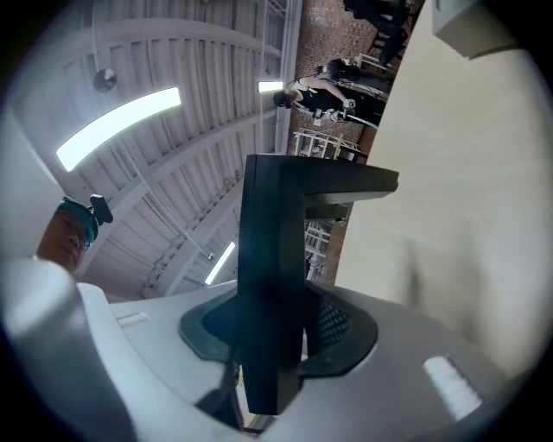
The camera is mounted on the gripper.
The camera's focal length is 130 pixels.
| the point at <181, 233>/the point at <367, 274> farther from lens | The point at <181, 233>. |
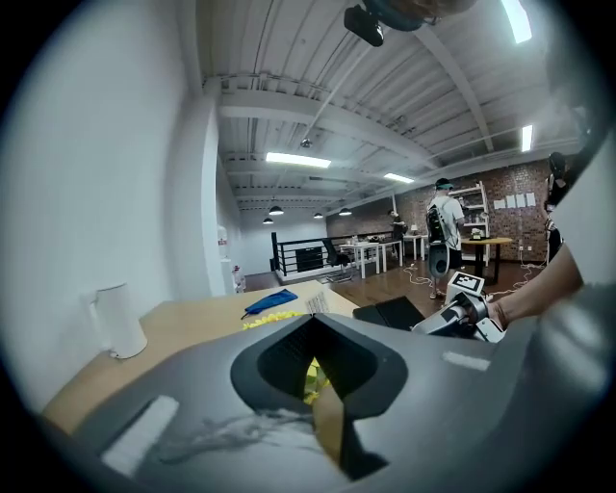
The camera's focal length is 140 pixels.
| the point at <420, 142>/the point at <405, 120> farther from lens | The point at <420, 142>. |
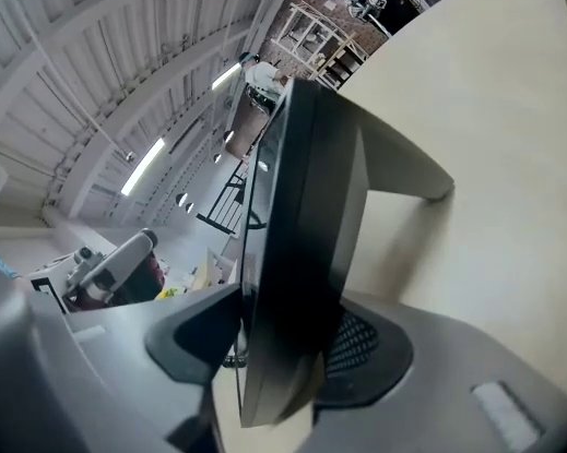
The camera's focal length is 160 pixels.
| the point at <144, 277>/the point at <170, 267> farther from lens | The point at <170, 267>. |
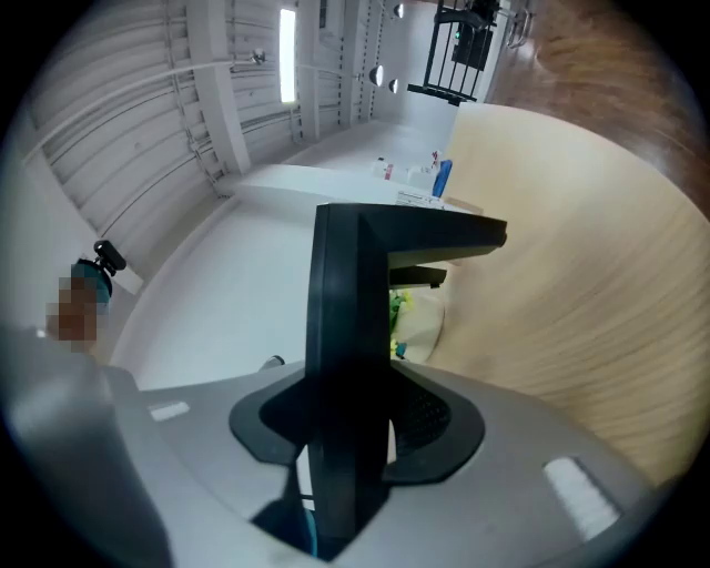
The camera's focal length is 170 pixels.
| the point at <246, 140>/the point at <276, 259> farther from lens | The point at <246, 140>. |
